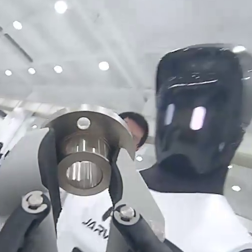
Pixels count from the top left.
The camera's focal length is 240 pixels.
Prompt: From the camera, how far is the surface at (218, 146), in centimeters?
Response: 42.3cm

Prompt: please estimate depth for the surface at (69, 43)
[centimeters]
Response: 752.8cm

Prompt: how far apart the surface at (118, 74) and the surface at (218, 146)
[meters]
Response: 7.603m

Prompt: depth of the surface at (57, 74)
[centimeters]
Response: 878.5cm

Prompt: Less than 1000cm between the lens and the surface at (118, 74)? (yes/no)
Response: Yes

